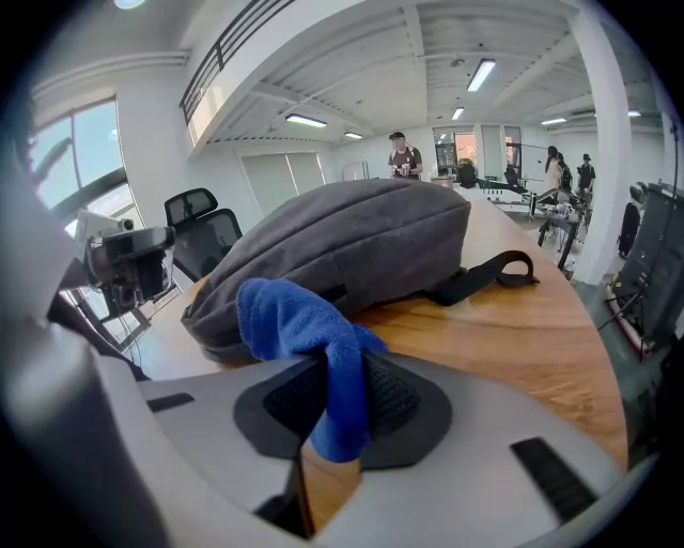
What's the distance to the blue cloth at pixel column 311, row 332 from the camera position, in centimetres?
Around 9.6 centimetres.
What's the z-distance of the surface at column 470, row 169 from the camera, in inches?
Around 154.2 inches.
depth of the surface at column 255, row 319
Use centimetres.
Around 11.3 centimetres.
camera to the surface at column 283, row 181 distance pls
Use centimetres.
Around 439.3 centimetres.
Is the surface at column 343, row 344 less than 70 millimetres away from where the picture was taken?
No.
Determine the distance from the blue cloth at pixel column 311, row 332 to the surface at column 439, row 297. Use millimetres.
Around 167 millimetres.
